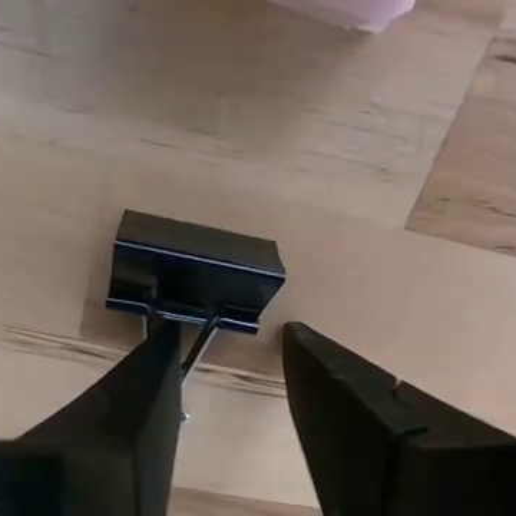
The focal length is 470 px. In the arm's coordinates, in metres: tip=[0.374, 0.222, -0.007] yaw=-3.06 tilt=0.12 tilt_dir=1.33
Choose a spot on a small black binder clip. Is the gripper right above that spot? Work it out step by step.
Small black binder clip: at (198, 268)
Going straight down, the gripper lands at: (239, 333)
Error right in the image: about -0.009 m
Error up in the image: about 0.022 m
Image right, in the arm's axes = (cos(yaw), sin(yaw)) = (cos(-3.06), sin(-3.06)) = (-0.997, -0.082)
Image up, in the arm's axes = (-sin(yaw), cos(yaw)) = (0.082, -0.997)
Move = error right * image right + error up * image up = -0.009 * (-0.997, -0.082) + 0.022 * (0.082, -0.997) = (0.011, -0.021) m
Goal = tip + move = (0.374, 0.222) + (0.011, -0.021) = (0.385, 0.201) m
Length of the move = sqrt(0.011^2 + (-0.021)^2) = 0.024 m
Lined up (within 0.02 m)? 0.024 >= 0.02, so no
